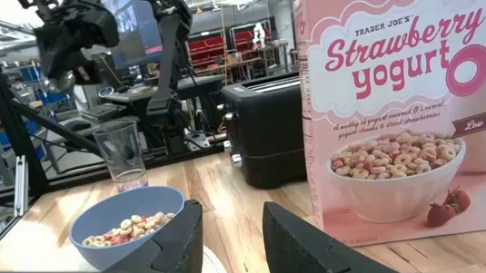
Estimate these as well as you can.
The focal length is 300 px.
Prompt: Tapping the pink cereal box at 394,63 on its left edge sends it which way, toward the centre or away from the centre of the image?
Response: away from the centre

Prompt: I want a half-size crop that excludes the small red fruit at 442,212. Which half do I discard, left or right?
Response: right

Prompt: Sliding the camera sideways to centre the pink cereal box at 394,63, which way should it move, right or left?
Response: right

